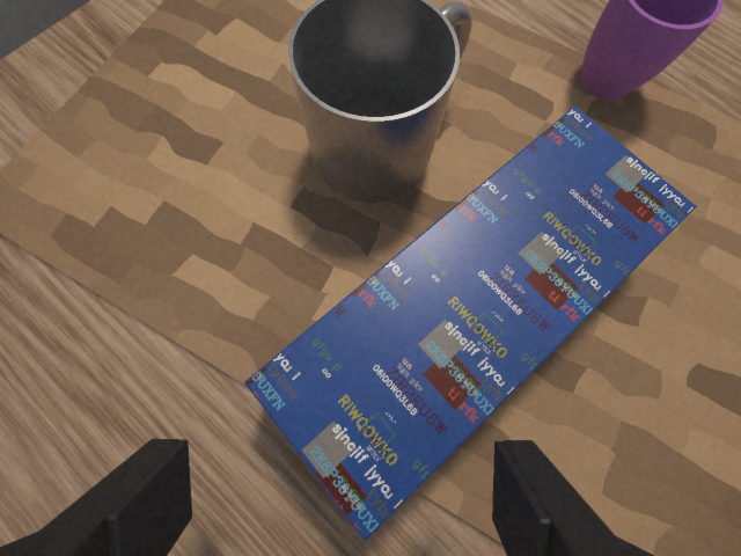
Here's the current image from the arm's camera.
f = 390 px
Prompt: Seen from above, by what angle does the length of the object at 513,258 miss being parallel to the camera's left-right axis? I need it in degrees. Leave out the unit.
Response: 41

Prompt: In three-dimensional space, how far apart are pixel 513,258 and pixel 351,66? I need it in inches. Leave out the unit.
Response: 5

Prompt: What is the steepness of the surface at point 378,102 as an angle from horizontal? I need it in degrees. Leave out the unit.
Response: 1

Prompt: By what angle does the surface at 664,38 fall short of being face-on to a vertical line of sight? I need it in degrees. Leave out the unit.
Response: 89

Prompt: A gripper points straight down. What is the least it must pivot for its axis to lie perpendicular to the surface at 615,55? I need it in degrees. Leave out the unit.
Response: 85

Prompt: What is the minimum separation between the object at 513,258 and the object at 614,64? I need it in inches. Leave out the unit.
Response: 2

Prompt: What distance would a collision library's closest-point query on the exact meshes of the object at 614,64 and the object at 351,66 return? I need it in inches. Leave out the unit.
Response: 3

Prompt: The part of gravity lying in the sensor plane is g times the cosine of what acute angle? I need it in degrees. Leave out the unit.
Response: 73

